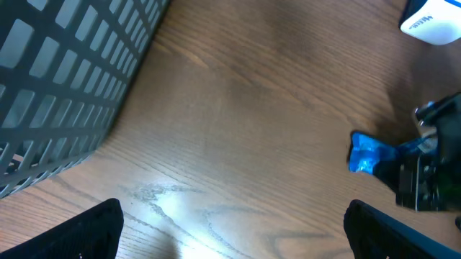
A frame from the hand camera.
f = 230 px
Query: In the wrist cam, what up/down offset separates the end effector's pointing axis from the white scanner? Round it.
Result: 3 in up
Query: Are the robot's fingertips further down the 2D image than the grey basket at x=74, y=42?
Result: yes
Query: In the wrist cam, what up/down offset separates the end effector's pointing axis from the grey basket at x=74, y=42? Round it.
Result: 2 in up
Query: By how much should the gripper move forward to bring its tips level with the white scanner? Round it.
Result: 13 in
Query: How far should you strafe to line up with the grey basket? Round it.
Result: 5 in left
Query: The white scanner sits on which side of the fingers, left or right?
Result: right
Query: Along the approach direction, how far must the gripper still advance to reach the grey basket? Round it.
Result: 5 in
